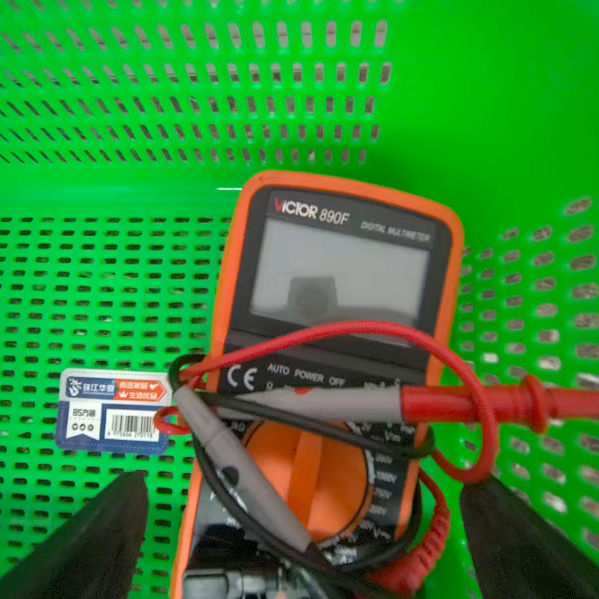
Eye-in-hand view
Laterally, the perforated green basket at 87,103 lies away from the gripper tips by 0.083 meters left.
The perforated green basket at 87,103 is at a depth of 0.128 meters.
In its own frame, the gripper should go toward the orange-cased multimeter at 341,290 by 0.012 meters right and 0.041 meters up.
The approach-axis offset between the TCP and the orange-cased multimeter at 341,290 is 0.039 meters.
